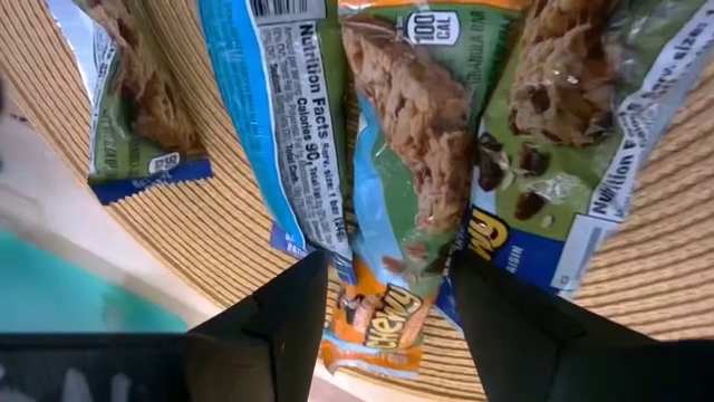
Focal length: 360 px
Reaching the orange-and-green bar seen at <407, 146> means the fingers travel 0.2 centimeters to the right, 3.8 centimeters up and 0.8 centimeters back.
